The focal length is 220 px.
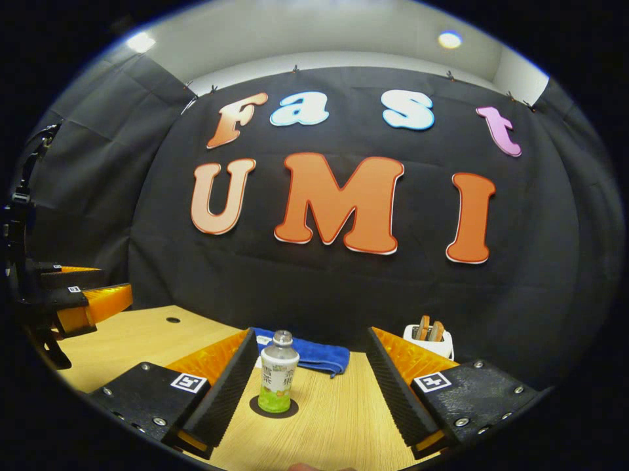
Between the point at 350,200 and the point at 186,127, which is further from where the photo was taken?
the point at 186,127

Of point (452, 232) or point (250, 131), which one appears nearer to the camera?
point (452, 232)

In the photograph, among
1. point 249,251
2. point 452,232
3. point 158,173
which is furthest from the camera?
point 158,173

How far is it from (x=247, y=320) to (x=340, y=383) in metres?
0.37

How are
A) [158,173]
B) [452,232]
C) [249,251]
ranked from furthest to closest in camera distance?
[158,173] → [249,251] → [452,232]

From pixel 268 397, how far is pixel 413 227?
20.84 inches

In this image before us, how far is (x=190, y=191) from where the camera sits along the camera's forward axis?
0.70m

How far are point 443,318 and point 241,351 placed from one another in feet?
1.88

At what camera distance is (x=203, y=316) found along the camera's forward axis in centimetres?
65.7

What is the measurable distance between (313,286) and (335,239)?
0.528 feet

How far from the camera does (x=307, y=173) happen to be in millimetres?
590

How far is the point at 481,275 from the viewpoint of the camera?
44.1 cm

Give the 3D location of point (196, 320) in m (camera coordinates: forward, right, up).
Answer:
(0.602, -0.413, -0.339)

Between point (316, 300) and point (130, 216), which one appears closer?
point (316, 300)

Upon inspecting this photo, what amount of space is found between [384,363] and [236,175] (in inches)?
28.03

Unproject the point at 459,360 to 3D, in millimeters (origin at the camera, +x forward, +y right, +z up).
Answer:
(422, 453, -431)

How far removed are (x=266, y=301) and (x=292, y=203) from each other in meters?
0.34

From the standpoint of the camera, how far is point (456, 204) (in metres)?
0.48

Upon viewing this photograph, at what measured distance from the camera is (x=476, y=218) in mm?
456

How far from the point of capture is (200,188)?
2.259ft

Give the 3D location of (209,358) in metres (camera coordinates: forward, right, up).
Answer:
(0.087, -0.058, -0.077)

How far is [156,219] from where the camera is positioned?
0.70 m

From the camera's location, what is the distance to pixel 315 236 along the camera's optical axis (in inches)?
22.44
